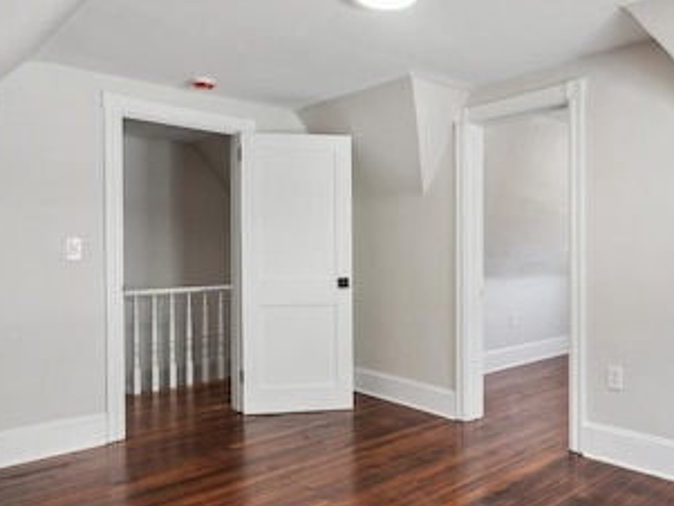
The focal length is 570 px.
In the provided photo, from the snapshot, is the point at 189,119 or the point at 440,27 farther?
the point at 189,119

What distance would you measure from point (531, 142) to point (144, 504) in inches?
153

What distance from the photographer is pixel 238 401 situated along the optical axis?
14.1 feet

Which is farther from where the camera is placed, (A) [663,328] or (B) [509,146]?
(B) [509,146]

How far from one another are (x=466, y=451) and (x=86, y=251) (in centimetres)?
255

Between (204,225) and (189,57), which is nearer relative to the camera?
(189,57)

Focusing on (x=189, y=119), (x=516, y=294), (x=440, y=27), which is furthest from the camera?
(x=516, y=294)

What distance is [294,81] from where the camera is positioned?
3697mm

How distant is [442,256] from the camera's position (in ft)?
12.8

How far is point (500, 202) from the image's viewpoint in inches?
190

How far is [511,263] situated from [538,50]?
8.76 feet

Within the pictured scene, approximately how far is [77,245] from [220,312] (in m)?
1.91

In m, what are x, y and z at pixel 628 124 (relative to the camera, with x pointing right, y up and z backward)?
(1.57, 0.69, -2.81)

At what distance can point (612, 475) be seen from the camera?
9.05 feet

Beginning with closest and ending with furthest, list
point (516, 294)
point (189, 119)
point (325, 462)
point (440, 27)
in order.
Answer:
point (440, 27) < point (325, 462) < point (189, 119) < point (516, 294)

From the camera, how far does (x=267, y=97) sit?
415 centimetres

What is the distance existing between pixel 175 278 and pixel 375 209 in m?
2.49

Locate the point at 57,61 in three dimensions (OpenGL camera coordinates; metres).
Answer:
(-1.51, 1.08, -3.50)

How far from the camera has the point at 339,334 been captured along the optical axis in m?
4.21

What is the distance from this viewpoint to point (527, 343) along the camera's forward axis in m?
5.46

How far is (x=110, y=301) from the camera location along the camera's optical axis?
377 centimetres

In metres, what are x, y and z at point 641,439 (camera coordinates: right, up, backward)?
(1.62, -0.99, -2.79)

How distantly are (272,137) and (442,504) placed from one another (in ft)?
8.85
